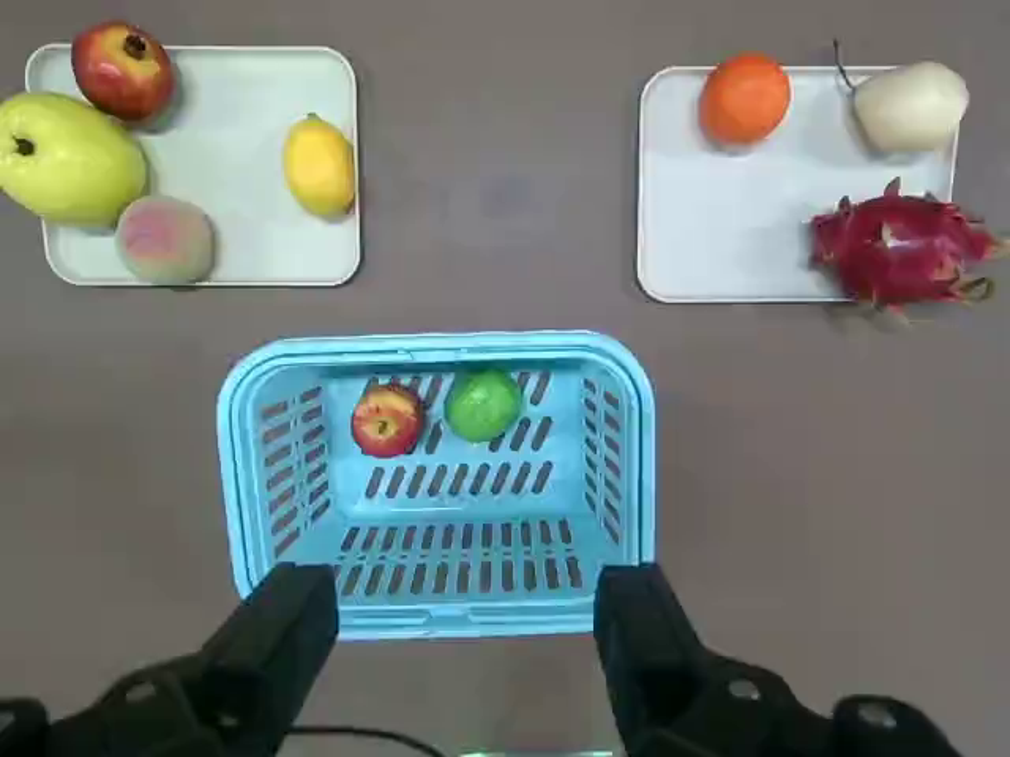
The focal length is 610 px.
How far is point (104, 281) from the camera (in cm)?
59.6
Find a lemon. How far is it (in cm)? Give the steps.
Location: (317, 149)
Edge pixels: (319, 117), (319, 215)
Apparent size = 215 - 117 = 98 px
Real size ≈ 8.5 cm
Depth = focal length · real size / apparent size = 610 · 8.5 / 98 = 52.9 cm
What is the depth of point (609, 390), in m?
0.499
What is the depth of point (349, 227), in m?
0.594
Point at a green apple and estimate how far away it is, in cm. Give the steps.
Location: (71, 164)
Edge pixels: (73, 98), (73, 223)
Apparent size = 223 - 98 = 125 px
Real size ≈ 10.3 cm
Depth = focal length · real size / apparent size = 610 · 10.3 / 125 = 50.3 cm
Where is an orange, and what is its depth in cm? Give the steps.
Location: (745, 95)
Edge pixels: (701, 98), (789, 98)
Apparent size = 789 - 701 = 88 px
Real size ≈ 7.3 cm
Depth = focal length · real size / apparent size = 610 · 7.3 / 88 = 50.6 cm
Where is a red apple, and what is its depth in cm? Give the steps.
Location: (123, 74)
Edge pixels: (78, 86), (168, 56)
Apparent size = √((168 - 78)² + (86 - 56)²) = 95 px
Real size ≈ 7.6 cm
Depth = focal length · real size / apparent size = 610 · 7.6 / 95 = 48.8 cm
